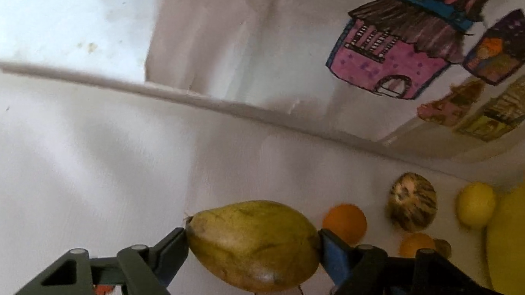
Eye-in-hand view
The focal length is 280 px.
1. Which should a helper touch first if told to work through the objects from right to left in this photo, the lemon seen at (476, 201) or the big yellow-brown fruit seen at (259, 246)?
The lemon
2. Should a person facing the camera turn right to look at the lemon?
No
3. If an editor dragged the two together until they overlapped, respecting occlusion by depth, which of the lemon or the big yellow-brown fruit seen at (259, 246) would get covered?
The lemon
4. Suppose a sound pulse were emitted from the camera. Which would it hit later, the lemon or the big yellow-brown fruit seen at (259, 246)?
The lemon
